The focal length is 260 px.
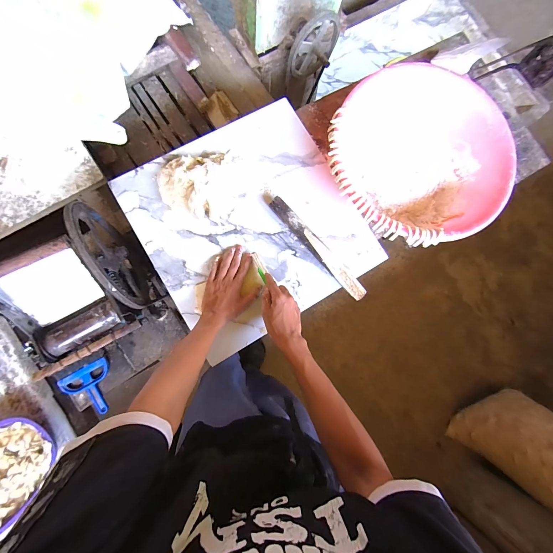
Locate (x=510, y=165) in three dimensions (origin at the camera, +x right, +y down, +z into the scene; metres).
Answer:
(0.538, -0.254, 0.600)

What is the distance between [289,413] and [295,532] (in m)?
0.372

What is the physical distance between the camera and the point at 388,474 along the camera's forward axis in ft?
1.196

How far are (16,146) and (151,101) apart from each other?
493 millimetres

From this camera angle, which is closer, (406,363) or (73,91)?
(73,91)

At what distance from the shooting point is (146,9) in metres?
0.803

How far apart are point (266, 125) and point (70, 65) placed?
0.639 m

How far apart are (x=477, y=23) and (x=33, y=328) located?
2.735 m

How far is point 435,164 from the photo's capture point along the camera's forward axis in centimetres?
69.1

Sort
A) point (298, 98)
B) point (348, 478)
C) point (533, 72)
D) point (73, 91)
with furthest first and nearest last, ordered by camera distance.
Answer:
point (298, 98) > point (73, 91) > point (533, 72) > point (348, 478)

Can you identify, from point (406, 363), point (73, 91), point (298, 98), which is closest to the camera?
point (73, 91)

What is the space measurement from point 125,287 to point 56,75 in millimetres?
724

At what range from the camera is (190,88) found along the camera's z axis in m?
1.029

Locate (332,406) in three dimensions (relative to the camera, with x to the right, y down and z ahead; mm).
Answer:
(90, 209, 420)

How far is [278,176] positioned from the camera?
2.144 feet

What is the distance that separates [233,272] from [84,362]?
528 mm

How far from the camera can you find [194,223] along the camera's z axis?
617 mm

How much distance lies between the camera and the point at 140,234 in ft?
1.983

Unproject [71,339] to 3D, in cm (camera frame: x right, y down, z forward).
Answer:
(-43.5, 13.3, 55.3)

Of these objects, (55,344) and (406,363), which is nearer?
(55,344)

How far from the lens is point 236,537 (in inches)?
10.10

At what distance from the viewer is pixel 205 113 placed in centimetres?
103.9

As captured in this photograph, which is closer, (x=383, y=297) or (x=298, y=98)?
(x=298, y=98)
